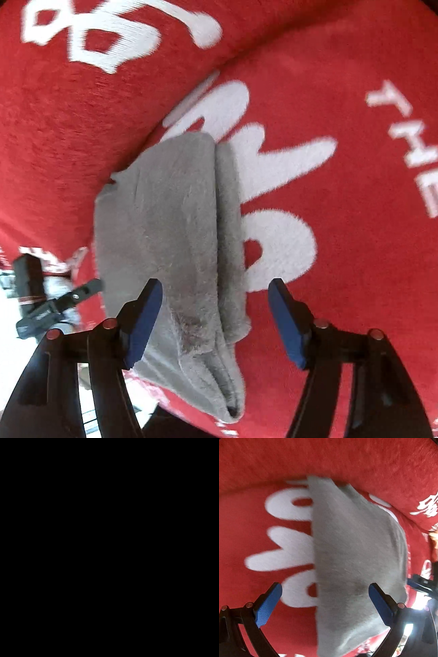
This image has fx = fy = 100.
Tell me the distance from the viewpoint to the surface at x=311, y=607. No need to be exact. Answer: Around 15 cm.
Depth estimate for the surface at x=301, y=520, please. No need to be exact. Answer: Around 17 cm.
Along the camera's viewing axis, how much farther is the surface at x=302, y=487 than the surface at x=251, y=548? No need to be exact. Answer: Around 4 cm.
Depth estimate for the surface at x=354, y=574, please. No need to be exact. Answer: Around 15 cm.
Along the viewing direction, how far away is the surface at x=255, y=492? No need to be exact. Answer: Around 14 cm.
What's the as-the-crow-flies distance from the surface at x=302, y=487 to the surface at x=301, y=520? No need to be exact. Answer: Around 7 cm.
